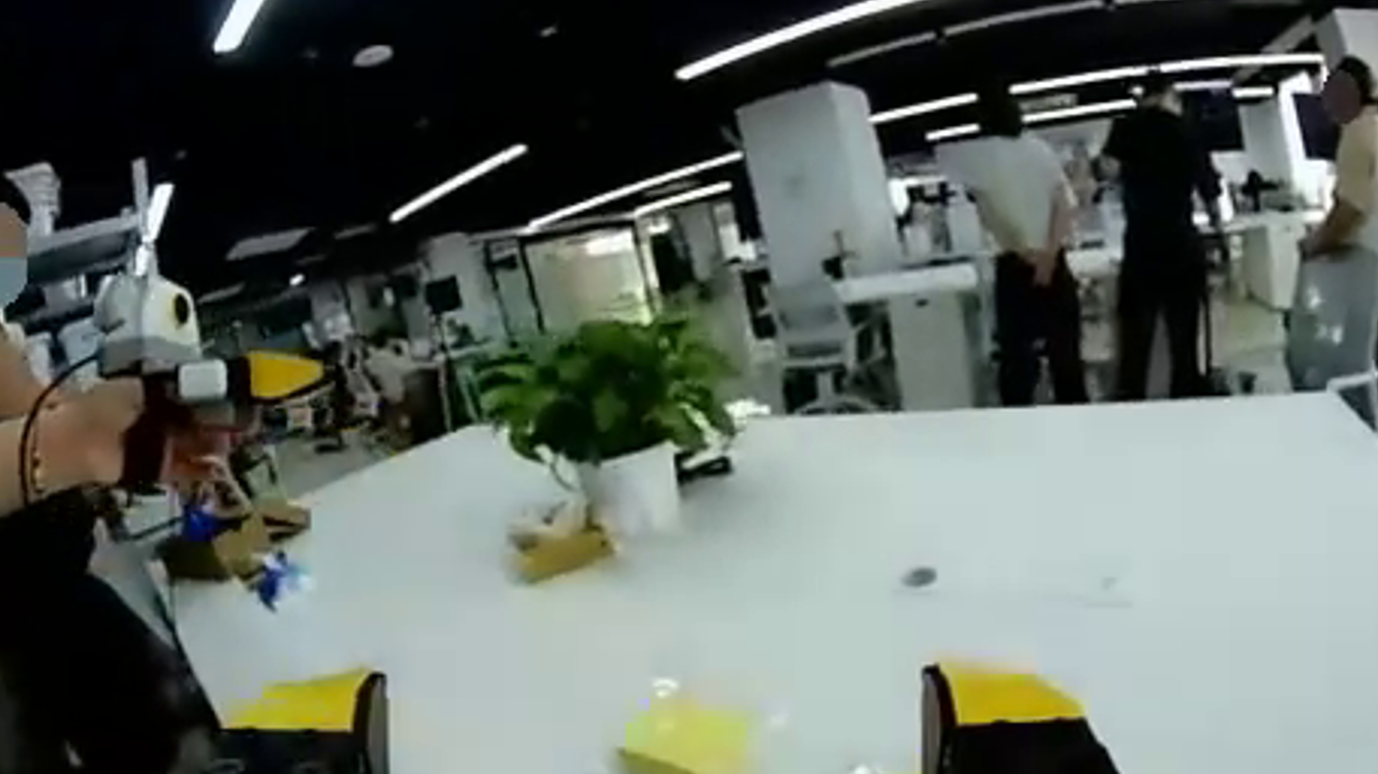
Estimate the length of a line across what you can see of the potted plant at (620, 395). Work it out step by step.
Real size ≈ 29.1 cm
Edge pixels: (558, 470), (685, 320)
Apparent size = √((685 − 558)² + (470 − 320)²) = 197 px
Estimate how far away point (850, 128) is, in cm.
516.7
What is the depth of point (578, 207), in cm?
600.1
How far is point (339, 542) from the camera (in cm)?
118.8
